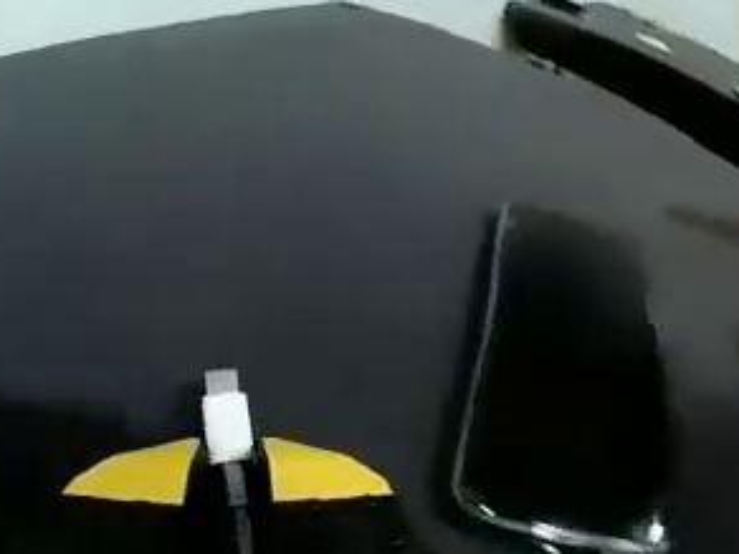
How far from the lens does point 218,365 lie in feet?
0.495

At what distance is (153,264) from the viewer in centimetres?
17.6

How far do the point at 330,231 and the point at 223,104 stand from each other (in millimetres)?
128

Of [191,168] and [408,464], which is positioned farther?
[191,168]

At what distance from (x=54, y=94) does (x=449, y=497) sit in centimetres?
29.4

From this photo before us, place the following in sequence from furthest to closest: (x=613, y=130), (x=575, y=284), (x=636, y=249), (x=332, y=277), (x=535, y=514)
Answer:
(x=613, y=130)
(x=636, y=249)
(x=575, y=284)
(x=332, y=277)
(x=535, y=514)

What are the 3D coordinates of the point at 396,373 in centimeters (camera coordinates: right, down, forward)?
(0.9, 3.0, 16.6)

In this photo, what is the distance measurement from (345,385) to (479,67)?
40.0 centimetres

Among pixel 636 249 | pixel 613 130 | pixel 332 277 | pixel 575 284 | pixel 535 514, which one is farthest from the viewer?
pixel 613 130

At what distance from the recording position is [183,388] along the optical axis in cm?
14.1

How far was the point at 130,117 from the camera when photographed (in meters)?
0.256

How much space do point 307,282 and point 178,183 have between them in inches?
3.07

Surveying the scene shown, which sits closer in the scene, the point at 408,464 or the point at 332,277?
the point at 408,464

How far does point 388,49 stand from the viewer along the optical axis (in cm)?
45.1

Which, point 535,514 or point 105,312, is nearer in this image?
point 535,514

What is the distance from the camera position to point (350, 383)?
15.9 cm

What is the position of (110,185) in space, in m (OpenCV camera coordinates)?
(-0.109, -0.038, 0.204)

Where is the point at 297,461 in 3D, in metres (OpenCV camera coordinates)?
(-0.012, 0.036, 0.100)

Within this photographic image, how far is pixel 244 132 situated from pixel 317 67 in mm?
132

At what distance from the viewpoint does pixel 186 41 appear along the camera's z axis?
374 millimetres

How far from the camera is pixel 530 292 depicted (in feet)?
0.683

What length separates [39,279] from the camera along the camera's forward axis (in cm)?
15.5

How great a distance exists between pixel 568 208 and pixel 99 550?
269mm
